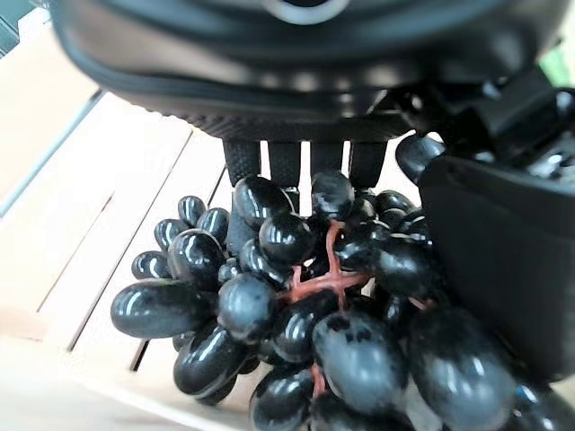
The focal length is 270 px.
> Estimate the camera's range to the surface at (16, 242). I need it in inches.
Its depth is about 9 inches.
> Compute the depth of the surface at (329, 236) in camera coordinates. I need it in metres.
The depth is 0.10 metres.
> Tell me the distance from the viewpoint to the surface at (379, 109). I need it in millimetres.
The surface at (379, 109) sits about 64 millimetres away.
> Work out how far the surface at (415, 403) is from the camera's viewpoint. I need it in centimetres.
About 6 centimetres from the camera.
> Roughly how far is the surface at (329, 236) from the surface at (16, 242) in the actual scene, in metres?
Roughly 0.27 metres in a straight line.
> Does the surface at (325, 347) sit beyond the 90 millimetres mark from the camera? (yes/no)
No.
